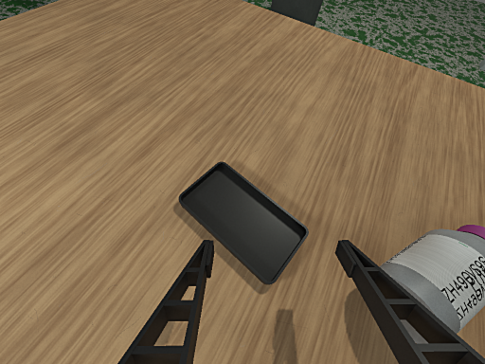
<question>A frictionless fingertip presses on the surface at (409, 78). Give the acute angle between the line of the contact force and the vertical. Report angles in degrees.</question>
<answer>0</answer>
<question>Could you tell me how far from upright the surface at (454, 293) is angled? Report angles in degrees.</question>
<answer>87</answer>
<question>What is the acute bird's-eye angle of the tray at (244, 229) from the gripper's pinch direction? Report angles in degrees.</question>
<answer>41</answer>
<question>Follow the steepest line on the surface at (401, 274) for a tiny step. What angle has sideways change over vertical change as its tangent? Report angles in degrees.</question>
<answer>39</answer>
